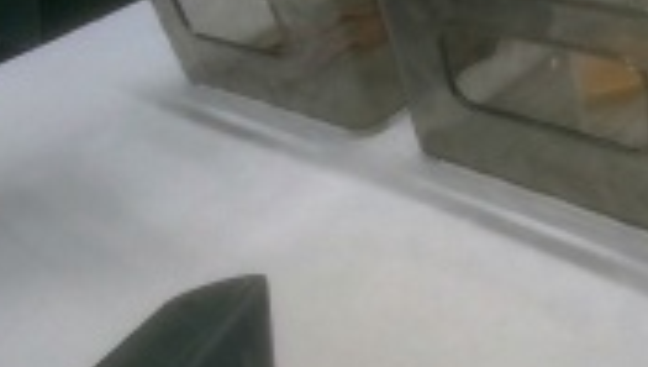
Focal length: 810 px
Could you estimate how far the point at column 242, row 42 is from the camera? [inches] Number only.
15.2
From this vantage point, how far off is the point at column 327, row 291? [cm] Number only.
27.3
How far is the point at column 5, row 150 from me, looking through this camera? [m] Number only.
0.444
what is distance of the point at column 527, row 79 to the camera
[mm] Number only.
259
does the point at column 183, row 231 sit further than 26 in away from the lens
no
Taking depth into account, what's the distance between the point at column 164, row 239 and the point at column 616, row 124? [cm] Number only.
17.9
